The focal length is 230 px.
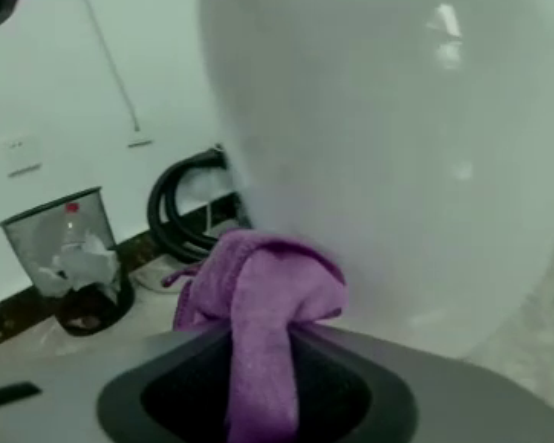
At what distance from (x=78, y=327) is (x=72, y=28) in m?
0.791

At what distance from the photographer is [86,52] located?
0.439 meters

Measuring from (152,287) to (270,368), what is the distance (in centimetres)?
53.3

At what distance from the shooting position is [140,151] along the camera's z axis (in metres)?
0.626

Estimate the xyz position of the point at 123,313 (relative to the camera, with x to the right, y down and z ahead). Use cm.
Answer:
(-32.7, 20.5, 42.3)

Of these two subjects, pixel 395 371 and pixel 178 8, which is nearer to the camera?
pixel 395 371

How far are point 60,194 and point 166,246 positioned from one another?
325mm

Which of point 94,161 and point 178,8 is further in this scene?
point 178,8

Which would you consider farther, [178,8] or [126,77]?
[178,8]

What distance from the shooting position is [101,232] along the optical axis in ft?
1.507

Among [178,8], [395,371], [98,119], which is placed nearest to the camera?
[395,371]

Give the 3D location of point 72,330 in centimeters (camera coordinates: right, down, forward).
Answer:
(-42.0, 23.7, 35.8)

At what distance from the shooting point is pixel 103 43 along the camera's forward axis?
0.470 m

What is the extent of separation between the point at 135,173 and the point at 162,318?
0.449 meters

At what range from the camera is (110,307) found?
1.319 feet

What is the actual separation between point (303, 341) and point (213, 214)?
31.71 inches

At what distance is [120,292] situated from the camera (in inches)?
17.48

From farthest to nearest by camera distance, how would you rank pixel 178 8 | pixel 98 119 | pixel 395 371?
pixel 178 8
pixel 98 119
pixel 395 371

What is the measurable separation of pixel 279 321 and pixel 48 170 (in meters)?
0.694

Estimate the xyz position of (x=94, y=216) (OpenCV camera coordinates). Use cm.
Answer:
(-40.9, -0.8, 43.1)

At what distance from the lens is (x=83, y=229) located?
1.468 feet

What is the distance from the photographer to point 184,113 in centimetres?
73.2

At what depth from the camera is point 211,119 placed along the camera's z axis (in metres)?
0.832
